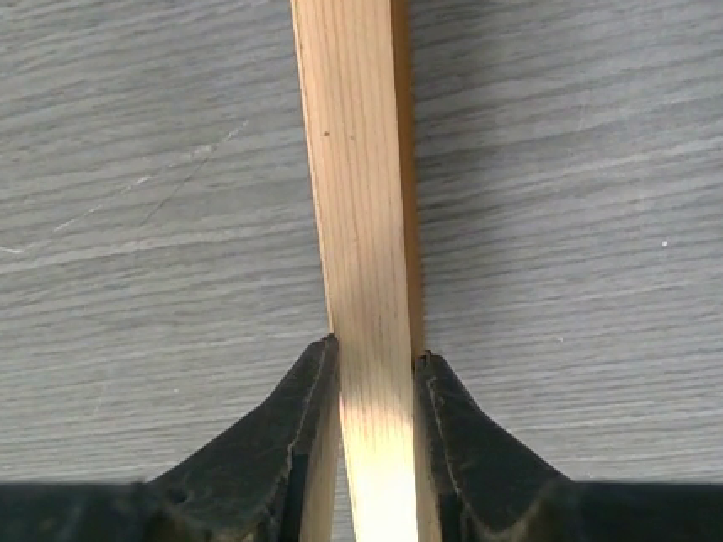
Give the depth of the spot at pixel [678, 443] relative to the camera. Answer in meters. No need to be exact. 0.18 m
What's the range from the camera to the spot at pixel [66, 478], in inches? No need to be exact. 9 in
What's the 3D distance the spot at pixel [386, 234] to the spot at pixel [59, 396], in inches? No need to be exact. 5 in
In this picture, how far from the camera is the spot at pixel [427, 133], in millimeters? 149 mm
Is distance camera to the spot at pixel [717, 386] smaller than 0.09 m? No
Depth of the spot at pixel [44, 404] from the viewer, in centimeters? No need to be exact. 20 cm
